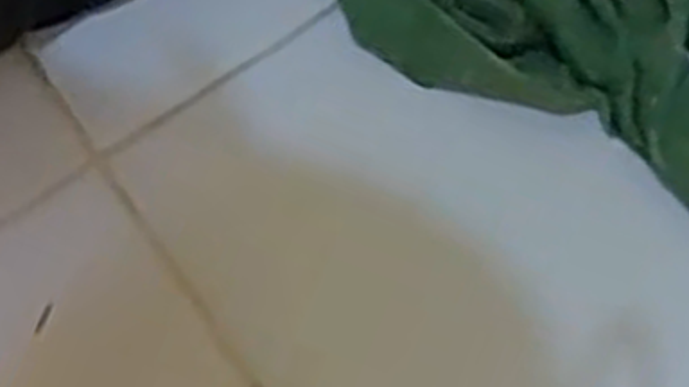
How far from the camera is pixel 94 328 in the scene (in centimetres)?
51.8

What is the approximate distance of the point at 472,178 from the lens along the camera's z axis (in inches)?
21.55

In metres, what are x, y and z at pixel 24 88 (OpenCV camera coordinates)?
(-0.123, -0.041, 0.541)

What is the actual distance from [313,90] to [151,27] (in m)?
0.069

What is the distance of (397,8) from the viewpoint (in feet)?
1.715

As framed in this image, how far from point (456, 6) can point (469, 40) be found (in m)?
0.014

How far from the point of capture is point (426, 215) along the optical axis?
0.526 meters

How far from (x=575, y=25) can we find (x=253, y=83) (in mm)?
128

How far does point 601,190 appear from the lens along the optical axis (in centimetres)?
53.4

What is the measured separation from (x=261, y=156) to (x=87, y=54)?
79mm

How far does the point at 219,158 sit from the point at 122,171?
0.037m

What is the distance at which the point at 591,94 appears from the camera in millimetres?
519

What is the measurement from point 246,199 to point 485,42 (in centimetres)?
10.9

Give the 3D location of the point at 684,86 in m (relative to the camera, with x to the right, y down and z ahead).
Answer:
(0.128, -0.040, 0.516)

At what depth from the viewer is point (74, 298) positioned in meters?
0.520

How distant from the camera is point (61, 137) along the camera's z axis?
53.7 centimetres

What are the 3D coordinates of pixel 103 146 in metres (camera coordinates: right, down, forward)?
(-0.092, -0.018, 0.538)

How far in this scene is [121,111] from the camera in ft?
1.777
